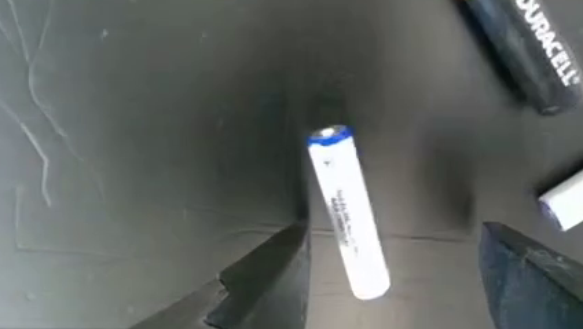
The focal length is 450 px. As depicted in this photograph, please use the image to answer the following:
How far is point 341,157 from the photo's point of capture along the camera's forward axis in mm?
99

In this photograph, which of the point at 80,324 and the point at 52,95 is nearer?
the point at 52,95

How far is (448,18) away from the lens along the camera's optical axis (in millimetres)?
97

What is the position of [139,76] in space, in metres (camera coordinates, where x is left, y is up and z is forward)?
(0.033, 0.020, 0.104)

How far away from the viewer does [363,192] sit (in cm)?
10.4

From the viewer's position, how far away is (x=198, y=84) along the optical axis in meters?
0.104

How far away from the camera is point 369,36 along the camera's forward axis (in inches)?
3.90

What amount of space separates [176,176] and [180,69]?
26mm

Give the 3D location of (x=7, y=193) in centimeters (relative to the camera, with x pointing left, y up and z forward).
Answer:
(6.7, -0.7, 11.4)

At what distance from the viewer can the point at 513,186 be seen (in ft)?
0.359

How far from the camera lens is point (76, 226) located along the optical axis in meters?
0.117

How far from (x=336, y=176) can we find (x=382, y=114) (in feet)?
0.063

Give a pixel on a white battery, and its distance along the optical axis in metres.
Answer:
(348,211), 0.104 metres

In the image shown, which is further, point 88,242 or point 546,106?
point 88,242

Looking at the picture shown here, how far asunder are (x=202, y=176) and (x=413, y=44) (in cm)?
5.9

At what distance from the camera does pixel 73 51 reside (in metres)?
0.103

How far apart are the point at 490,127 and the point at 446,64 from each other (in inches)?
0.78
